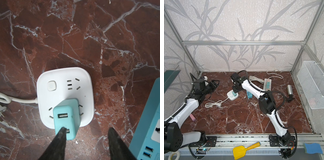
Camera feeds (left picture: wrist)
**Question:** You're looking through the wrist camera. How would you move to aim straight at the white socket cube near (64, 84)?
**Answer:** left: 3.5 cm, then up: 0.8 cm

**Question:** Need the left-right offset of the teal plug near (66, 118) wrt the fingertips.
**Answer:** left: 2.2 cm

